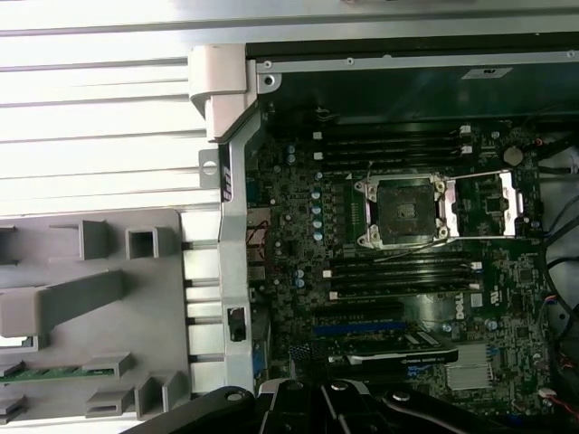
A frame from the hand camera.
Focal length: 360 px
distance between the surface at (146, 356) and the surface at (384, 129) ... 34 cm
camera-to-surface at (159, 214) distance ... 38 cm
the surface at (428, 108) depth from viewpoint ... 33 cm
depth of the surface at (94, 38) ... 38 cm
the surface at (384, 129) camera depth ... 37 cm
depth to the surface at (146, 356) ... 37 cm
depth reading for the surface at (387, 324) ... 36 cm
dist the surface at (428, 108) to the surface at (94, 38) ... 36 cm
